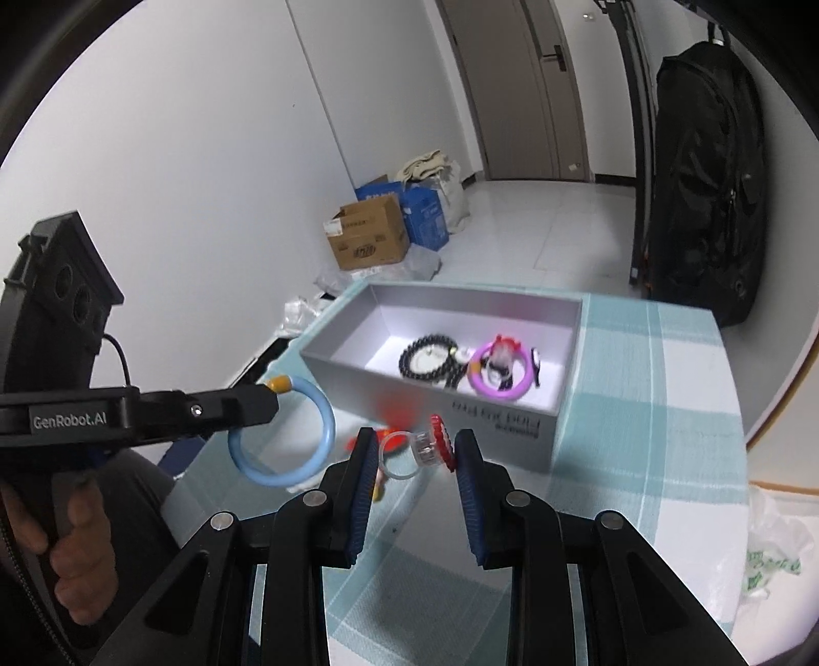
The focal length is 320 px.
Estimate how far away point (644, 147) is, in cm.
55.0
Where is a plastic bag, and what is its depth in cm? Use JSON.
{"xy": [422, 262], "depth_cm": 117.2}
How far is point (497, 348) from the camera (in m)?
0.227
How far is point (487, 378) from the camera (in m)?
0.239
